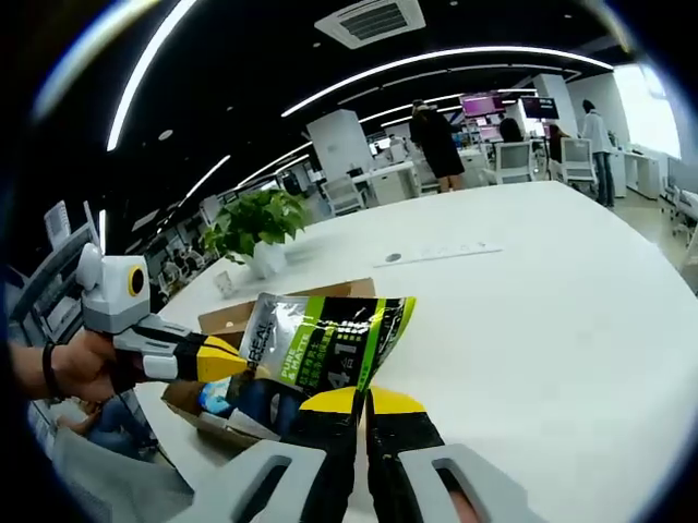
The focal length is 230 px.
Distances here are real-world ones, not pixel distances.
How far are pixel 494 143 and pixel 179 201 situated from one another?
698.8 centimetres

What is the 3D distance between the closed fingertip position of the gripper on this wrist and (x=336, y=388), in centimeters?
3.2

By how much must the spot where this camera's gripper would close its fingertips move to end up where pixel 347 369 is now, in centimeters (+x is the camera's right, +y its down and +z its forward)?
(-1.9, 0.2, 1.2)

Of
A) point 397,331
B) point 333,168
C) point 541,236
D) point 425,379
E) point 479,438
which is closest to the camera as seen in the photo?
point 397,331

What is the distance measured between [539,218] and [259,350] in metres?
0.675

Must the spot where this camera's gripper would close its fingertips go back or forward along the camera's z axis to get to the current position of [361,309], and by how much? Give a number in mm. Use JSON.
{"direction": "forward", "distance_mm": 32}

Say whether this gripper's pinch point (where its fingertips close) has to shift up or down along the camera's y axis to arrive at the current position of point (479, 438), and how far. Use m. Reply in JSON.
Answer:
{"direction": "down", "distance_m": 0.096}

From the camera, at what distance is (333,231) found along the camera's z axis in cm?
97.9

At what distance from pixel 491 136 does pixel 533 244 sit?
3.098 metres

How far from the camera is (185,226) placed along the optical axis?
4.952 meters

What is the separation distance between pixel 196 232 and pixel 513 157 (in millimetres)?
7025

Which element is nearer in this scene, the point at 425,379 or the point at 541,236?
the point at 425,379

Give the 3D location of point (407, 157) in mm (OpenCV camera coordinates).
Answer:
(1126, -2915, 4854)

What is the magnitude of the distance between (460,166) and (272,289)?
2.645m

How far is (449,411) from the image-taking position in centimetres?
20.0

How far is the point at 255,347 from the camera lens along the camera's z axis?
188 millimetres

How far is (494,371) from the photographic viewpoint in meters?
0.217

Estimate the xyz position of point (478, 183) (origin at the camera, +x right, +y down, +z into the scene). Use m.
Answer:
(1.511, -1.233, 2.488)

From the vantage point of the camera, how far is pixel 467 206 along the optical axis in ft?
2.307

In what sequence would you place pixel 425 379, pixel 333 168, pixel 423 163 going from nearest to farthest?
1. pixel 425 379
2. pixel 423 163
3. pixel 333 168

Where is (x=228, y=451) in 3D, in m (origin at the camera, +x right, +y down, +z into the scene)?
(-0.185, 0.242, 0.217)

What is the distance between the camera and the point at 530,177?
177.7cm

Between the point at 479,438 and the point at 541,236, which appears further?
the point at 541,236

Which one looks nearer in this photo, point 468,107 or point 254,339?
point 254,339

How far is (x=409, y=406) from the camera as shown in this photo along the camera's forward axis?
85 mm

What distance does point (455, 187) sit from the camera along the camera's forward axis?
8.173 ft

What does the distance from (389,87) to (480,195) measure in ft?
17.365
